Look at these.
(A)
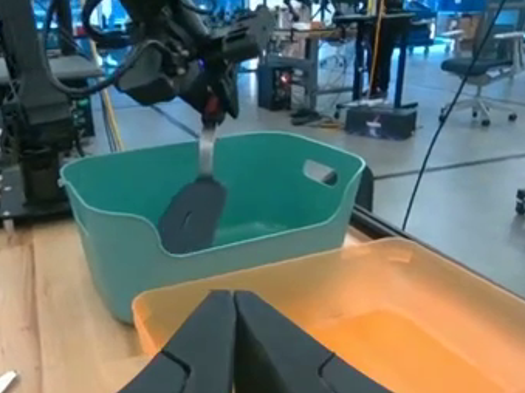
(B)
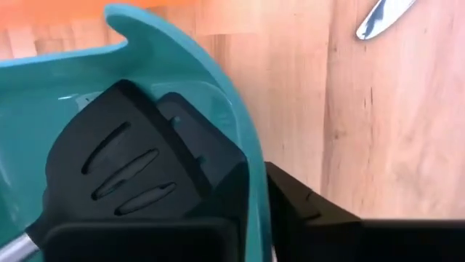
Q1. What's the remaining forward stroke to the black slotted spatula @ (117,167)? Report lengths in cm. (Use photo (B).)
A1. 3.7

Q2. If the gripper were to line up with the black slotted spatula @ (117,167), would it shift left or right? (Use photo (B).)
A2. left

